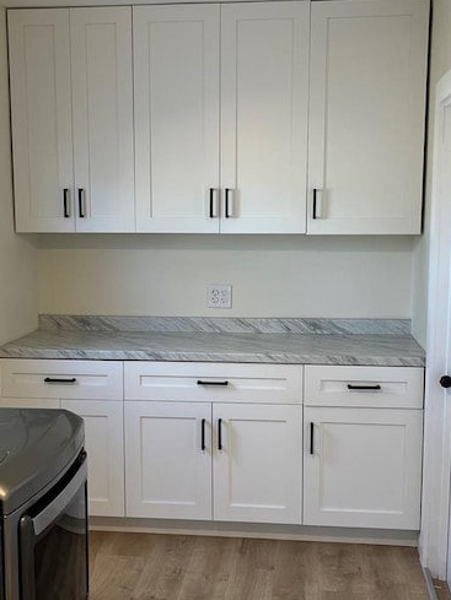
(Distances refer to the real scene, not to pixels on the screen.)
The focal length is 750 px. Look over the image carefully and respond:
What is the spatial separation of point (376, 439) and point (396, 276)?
90cm

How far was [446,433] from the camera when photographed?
10.3 ft

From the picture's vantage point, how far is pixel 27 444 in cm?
197

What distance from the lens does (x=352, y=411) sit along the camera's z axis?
3.36 metres

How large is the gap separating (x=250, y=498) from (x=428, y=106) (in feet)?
6.48

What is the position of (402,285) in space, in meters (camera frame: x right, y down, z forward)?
(0.90, -0.07, 3.82)

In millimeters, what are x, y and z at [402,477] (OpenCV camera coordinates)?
(798, 805, 3379)

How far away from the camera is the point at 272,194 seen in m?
3.54

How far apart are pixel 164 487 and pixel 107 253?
50.3 inches

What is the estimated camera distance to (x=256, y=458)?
3450 millimetres

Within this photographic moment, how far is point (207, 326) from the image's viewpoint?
3.94 meters

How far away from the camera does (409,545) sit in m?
3.47

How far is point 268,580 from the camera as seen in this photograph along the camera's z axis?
3.14 m

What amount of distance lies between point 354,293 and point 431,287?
830 millimetres

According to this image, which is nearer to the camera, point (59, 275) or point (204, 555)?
point (204, 555)

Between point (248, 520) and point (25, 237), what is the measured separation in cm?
181

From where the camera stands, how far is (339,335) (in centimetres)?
383

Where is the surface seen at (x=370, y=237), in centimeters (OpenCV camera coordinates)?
(73, -32, 381)

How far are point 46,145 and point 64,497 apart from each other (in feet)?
7.02
